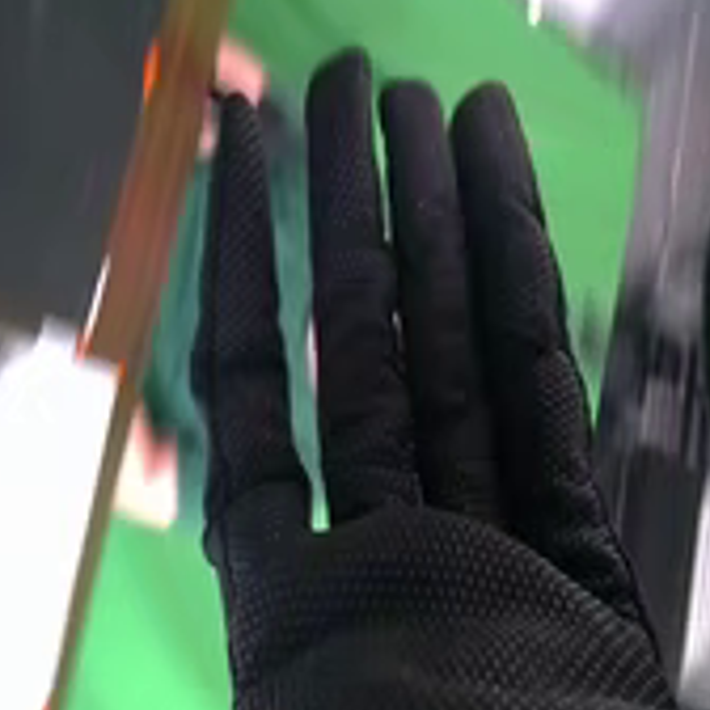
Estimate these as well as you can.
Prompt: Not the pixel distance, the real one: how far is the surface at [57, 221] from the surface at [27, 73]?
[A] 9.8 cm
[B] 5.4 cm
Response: [B]

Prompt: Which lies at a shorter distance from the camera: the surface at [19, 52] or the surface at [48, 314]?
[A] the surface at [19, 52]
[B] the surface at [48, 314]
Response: [A]

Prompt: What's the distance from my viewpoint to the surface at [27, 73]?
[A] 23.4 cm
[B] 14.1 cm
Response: [A]

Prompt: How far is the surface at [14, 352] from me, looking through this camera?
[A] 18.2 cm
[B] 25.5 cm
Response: [B]

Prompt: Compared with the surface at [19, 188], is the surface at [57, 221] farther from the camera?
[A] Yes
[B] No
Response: [A]

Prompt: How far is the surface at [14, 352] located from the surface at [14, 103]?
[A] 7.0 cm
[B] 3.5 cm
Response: [A]

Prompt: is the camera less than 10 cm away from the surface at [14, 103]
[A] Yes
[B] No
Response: [B]

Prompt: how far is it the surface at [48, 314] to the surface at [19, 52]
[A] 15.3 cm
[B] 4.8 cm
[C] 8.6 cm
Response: [C]

